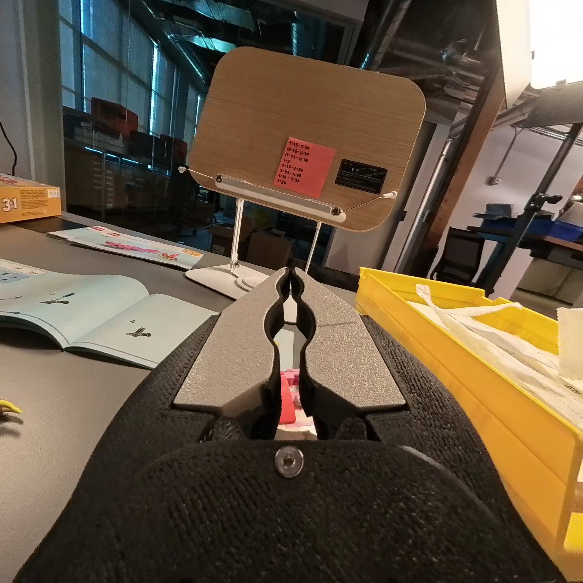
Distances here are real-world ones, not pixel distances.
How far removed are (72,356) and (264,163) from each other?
0.347 metres

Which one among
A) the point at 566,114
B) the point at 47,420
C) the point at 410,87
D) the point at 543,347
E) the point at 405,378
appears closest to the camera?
the point at 405,378

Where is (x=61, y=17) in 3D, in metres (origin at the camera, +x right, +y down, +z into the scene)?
(-2.576, -3.065, 2.736)

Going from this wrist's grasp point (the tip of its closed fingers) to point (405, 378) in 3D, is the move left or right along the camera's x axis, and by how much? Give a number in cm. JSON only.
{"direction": "right", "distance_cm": 3.4}

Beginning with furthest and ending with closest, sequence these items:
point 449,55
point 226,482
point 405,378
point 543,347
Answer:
point 449,55
point 543,347
point 405,378
point 226,482

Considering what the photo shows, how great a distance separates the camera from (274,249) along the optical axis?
9.460 feet

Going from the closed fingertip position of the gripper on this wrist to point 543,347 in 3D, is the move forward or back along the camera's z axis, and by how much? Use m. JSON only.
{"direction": "forward", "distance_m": 0.141}

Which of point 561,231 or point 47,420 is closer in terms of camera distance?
point 47,420

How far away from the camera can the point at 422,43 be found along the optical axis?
101.32 inches

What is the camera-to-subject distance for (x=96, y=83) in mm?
3335

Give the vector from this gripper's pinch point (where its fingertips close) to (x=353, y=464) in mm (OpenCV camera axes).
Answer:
(13, 49, -104)

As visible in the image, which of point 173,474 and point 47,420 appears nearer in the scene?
point 173,474

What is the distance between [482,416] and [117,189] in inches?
171.45

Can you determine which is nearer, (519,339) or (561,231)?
(519,339)

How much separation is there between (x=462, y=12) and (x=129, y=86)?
448.7 cm

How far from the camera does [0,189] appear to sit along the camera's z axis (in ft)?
1.286

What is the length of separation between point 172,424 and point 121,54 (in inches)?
218.60

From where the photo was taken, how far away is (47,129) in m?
2.552

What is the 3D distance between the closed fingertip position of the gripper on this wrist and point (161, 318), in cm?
19.2

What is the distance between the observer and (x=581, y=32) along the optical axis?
0.436m

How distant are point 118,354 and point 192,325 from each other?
8.1cm

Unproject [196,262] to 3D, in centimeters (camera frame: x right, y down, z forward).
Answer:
(-19.3, -6.0, 49.9)

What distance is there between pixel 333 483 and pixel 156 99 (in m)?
6.172

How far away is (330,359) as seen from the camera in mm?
78

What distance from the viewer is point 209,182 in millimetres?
401

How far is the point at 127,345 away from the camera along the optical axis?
22.0cm

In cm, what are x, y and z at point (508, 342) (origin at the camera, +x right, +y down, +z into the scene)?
(22.4, 5.3, 25.3)
